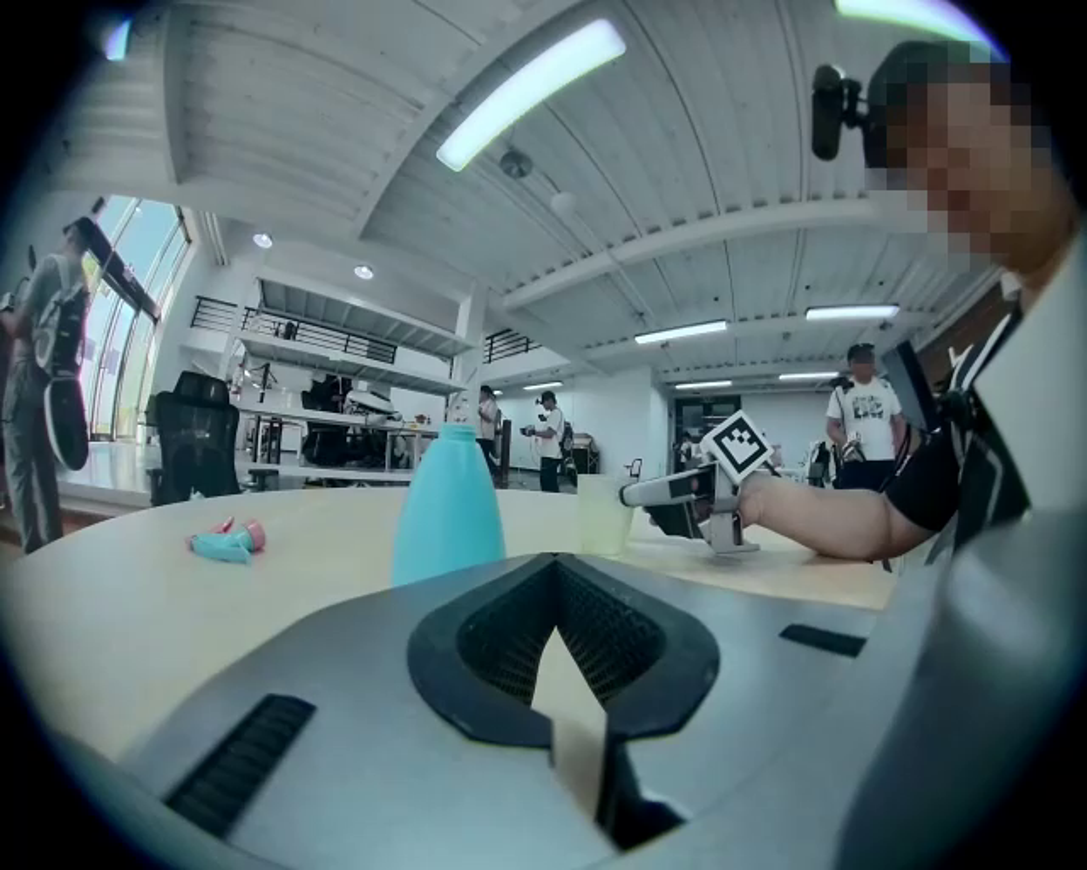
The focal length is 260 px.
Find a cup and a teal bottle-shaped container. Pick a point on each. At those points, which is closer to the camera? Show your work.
Cup: at (605, 517), depth ≈ 30.4 cm
Teal bottle-shaped container: at (450, 524), depth ≈ 13.5 cm
Comparison: 13.5 < 30.4
Answer: teal bottle-shaped container
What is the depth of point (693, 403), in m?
5.363
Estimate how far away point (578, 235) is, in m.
2.055
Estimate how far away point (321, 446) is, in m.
1.891
